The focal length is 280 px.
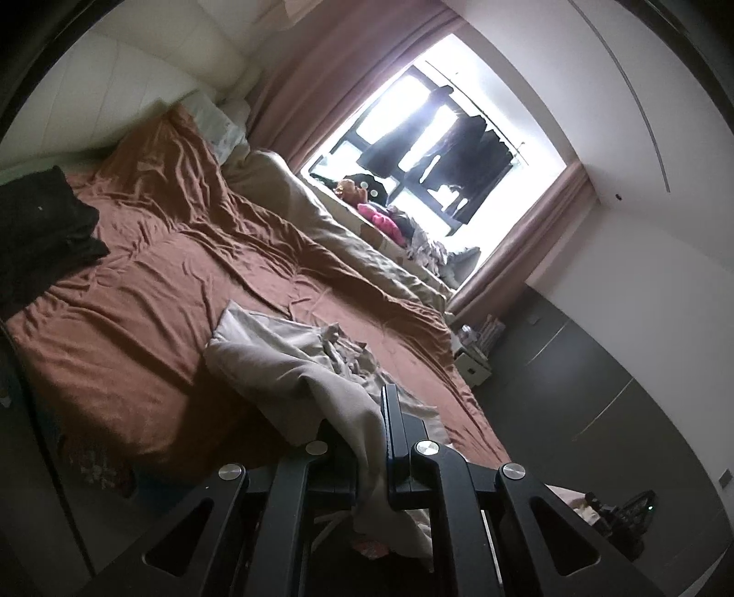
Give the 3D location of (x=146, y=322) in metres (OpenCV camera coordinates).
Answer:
(-0.362, 0.005, 0.356)

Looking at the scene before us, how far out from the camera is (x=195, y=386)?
35.2cm

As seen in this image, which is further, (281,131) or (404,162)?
(404,162)

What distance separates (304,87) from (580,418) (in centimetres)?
269.2

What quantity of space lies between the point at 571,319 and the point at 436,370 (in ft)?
4.56

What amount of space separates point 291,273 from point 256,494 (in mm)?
927

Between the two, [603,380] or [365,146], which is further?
[365,146]

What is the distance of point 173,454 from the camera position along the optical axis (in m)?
0.25

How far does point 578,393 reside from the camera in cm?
142.7

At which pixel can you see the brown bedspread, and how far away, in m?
[138, 285], 0.388 m

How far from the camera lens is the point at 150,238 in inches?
19.92

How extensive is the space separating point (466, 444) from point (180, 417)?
78.3cm

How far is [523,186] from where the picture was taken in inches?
88.16

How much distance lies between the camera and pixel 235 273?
674 millimetres

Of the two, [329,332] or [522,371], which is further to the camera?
[522,371]

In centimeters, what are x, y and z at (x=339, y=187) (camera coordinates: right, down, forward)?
(-23.3, -104.5, 205.9)

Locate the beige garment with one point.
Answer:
(285, 363)

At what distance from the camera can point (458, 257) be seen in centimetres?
244.1

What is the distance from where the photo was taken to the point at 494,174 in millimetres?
2049
